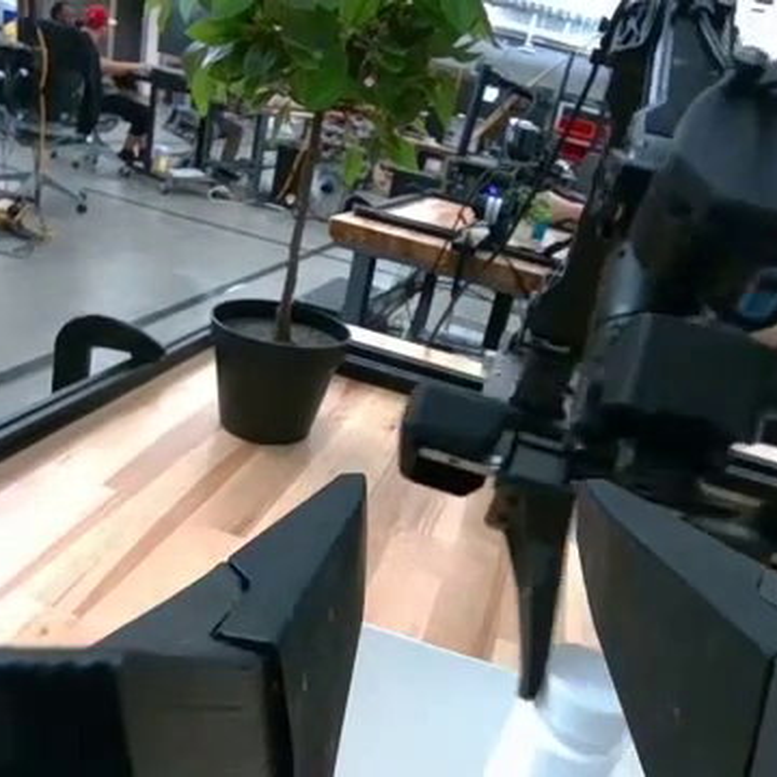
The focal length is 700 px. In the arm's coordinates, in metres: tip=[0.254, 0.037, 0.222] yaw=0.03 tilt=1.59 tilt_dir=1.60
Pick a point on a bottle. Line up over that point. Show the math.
Bottle: pixel (592, 696)
Going straight down, the gripper lands: below the image
Error right in the image ≈ 0.078 m
Error up in the image ≈ 0.103 m
Image right, in the arm's axes = (cos(yaw), sin(yaw)) = (cos(0.03), sin(0.03)) = (1.000, 0.030)
Image up, in the arm's axes = (-sin(yaw), cos(yaw)) = (-0.030, 1.000)
Move = error right × image right + error up × image up = 0.078 × (1.000, 0.030) + 0.103 × (-0.030, 1.000) = (0.075, 0.105) m
Goal = tip + move = (0.254, 0.037) + (0.075, 0.105) = (0.329, 0.142) m
Distance to move = √(0.075² + 0.105²) = 0.129 m
Lined up before the move (within 0.02 m)? 0.129 ≥ 0.02, so no
